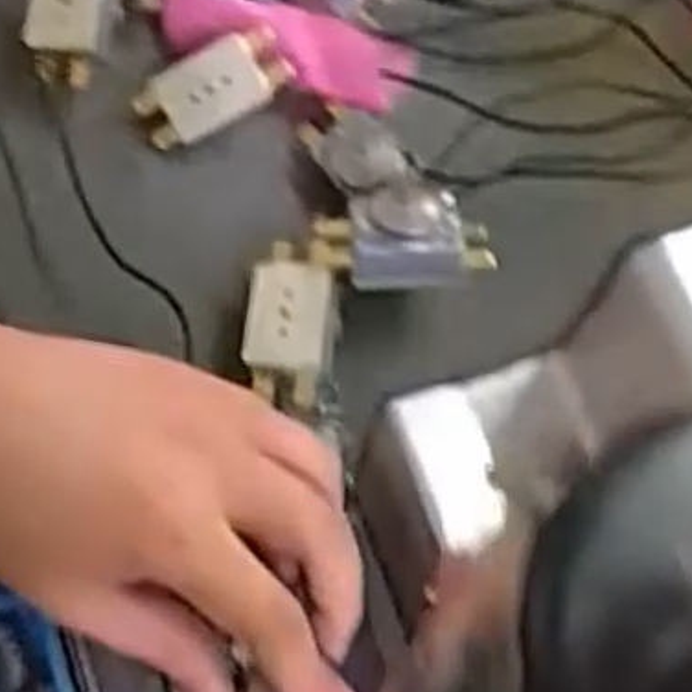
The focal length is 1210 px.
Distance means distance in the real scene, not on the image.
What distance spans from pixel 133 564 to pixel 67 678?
0.08m

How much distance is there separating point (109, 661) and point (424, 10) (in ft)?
0.92

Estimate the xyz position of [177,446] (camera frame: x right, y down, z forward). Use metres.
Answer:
(-0.047, 0.027, 0.331)

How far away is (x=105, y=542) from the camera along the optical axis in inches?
12.91

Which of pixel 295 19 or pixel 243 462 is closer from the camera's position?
pixel 243 462

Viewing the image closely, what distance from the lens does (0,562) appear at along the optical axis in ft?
1.11

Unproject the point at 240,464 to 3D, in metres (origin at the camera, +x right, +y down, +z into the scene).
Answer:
(-0.030, 0.034, 0.343)

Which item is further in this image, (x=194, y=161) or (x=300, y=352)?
(x=194, y=161)

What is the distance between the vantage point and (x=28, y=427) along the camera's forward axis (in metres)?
0.33

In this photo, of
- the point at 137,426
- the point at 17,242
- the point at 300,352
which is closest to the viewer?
the point at 137,426

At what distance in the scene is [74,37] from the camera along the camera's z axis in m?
0.44

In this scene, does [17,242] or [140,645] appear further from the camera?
[17,242]

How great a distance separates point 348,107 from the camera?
46.9 centimetres

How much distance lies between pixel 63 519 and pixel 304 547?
0.225 ft

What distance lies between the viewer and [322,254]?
42.3cm

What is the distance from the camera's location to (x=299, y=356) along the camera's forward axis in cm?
41.7

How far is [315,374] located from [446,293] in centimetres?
5.4

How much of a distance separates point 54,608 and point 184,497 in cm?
5.4

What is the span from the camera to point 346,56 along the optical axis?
0.46 meters

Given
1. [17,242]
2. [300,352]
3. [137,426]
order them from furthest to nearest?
[17,242], [300,352], [137,426]

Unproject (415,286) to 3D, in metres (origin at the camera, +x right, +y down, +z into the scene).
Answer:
(0.024, -0.021, 0.422)

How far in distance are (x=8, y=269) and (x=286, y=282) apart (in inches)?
4.80

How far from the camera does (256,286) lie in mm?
423
